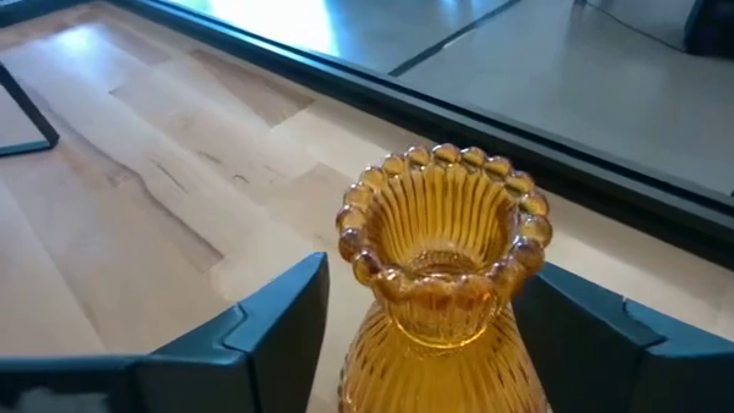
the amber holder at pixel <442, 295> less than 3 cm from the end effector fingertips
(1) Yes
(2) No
2

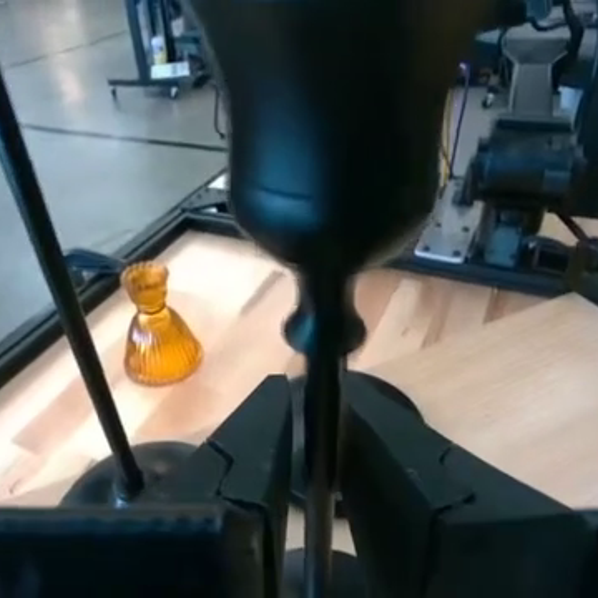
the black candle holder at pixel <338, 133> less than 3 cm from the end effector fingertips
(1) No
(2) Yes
1

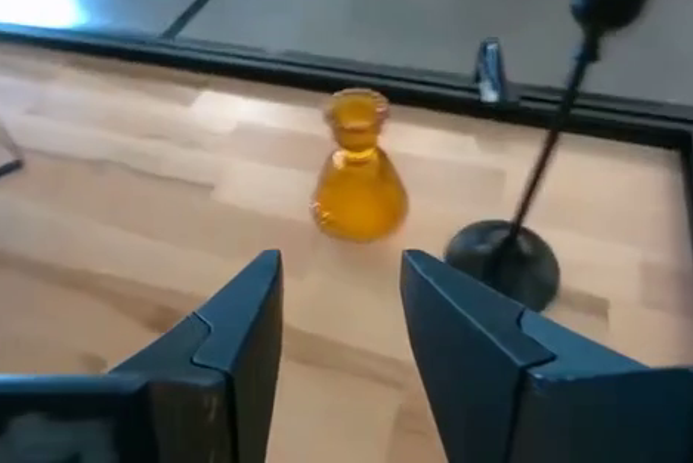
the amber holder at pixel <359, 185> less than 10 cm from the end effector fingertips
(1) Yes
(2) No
2

